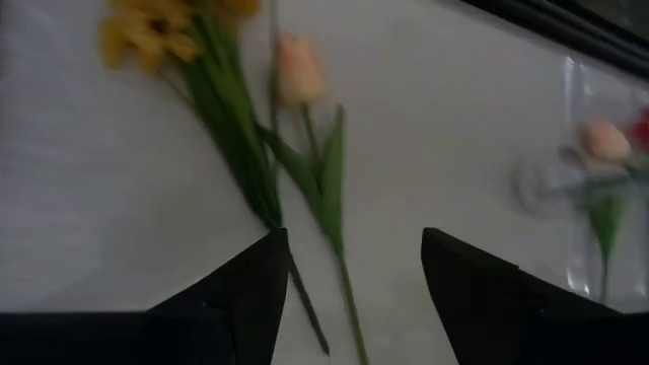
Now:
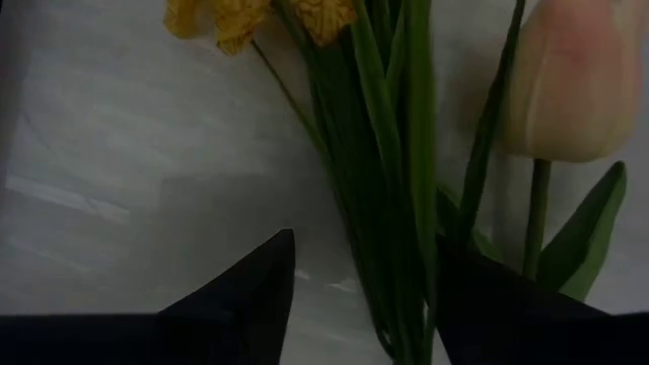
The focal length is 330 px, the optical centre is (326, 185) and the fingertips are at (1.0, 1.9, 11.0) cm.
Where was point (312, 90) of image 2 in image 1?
[191, 91]
